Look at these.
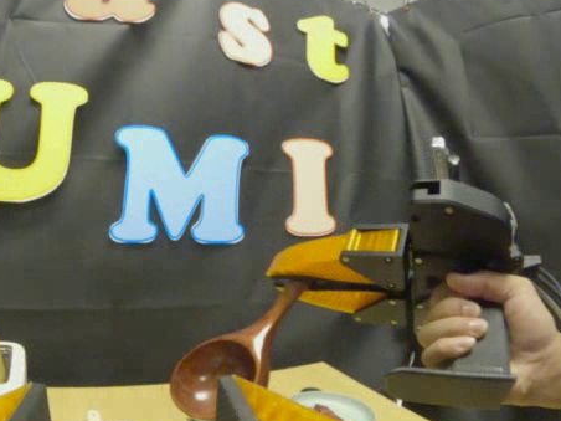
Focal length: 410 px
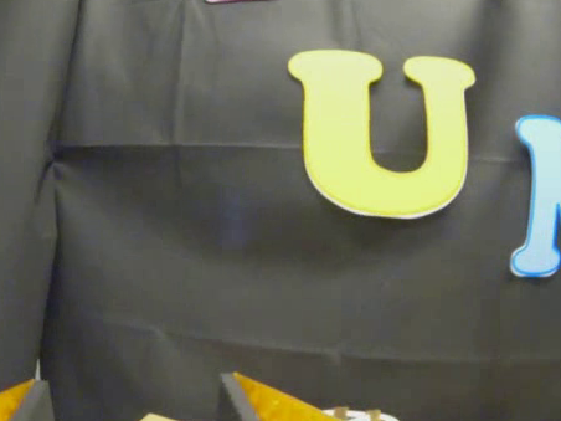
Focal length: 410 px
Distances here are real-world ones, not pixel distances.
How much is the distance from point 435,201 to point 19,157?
The distance is about 79.1cm.
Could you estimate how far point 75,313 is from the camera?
Around 74.6cm.
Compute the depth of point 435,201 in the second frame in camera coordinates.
It's 67.2cm away.
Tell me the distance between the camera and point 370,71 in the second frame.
That's 69.5cm.
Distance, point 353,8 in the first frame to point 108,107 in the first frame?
~106.2cm
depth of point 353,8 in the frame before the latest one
Roughly 136.0cm.
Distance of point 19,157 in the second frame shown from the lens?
The camera is 64.5cm from point 19,157 in the second frame shown.
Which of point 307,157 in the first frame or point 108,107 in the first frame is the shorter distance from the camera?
The closer one is point 108,107 in the first frame.
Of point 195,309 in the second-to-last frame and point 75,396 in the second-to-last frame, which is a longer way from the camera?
Point 195,309 in the second-to-last frame, by depth.
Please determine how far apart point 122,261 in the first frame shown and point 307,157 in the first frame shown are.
About 64.8cm.
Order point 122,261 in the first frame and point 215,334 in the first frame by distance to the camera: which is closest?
Point 122,261 in the first frame is closer.
